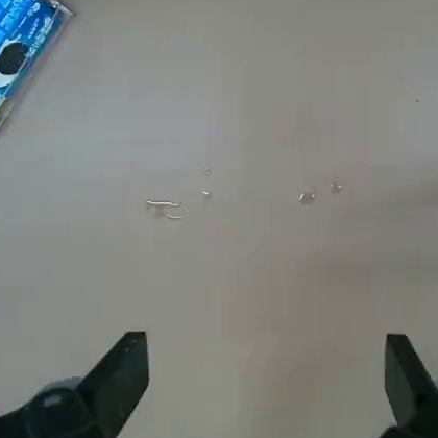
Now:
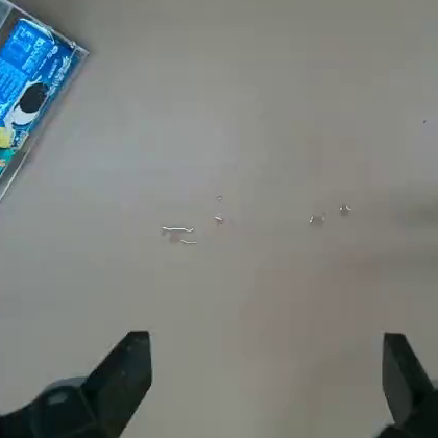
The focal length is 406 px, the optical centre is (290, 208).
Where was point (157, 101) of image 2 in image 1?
[145, 69]
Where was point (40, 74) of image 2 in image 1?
[19, 33]
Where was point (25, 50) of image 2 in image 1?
[3, 6]
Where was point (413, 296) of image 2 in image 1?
[401, 276]
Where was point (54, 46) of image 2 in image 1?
[36, 3]
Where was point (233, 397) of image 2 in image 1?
[216, 377]
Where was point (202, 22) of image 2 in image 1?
out of view
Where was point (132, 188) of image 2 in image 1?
[117, 159]
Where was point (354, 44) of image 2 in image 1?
[349, 18]
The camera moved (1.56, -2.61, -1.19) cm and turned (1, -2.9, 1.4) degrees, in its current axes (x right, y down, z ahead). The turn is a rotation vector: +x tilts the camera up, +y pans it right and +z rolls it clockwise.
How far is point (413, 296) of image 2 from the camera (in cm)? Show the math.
Same point in image 1: (401, 276)
Lens distortion: small
Corrected for the turn = (401, 276) rotated by (-1, 2.9, -1.4) degrees = (426, 281)
Shift in y = 281 − 296 = -15 px
Pixels from centre = 281 − 208 = 73 px
Depth = (focal length × move down − pixels from centre × move ahead) / shift = (406 × (-2.61) − 73 × (-1.19)) / (-15) = (-1059.66 − (-86.87)) / (-15) = -972.79 / (-15) = 64.9 cm
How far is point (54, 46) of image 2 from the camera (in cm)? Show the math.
Same point in image 1: (36, 3)
Lens distortion: small
Corrected for the turn = (36, 3) rotated by (-1, 2.9, -1.4) degrees = (61, 23)
Shift in y = 23 − 46 = -23 px
Pixels from centre = 23 − 208 = -185 px
Depth = (focal length × move down − pixels from centre × move ahead) / shift = (406 × (-2.61) − (-185) × (-1.19)) / (-23) = (-1059.66 − 220.15) / (-23) = -1279.81 / (-23) = 55.6 cm
